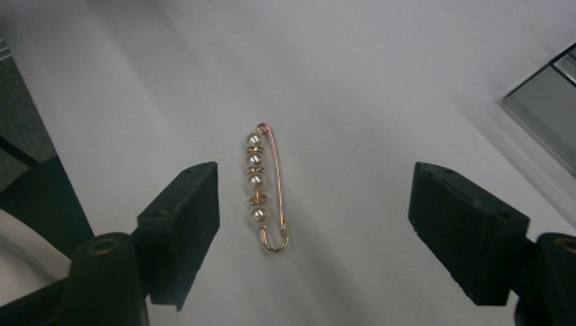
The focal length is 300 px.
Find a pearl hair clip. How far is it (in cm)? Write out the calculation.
Position in the image: (257, 137)
Edge pixels: (256, 128), (274, 252)
Apparent size = sqrt((274 - 256)^2 + (252 - 128)^2) = 125 px
True size: about 7.5 cm
Depth = focal length * true size / apparent size = 300 * 7.5 / 125 = 18.0 cm
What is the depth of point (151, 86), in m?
0.197
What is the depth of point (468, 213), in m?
0.074
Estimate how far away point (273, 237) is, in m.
0.165
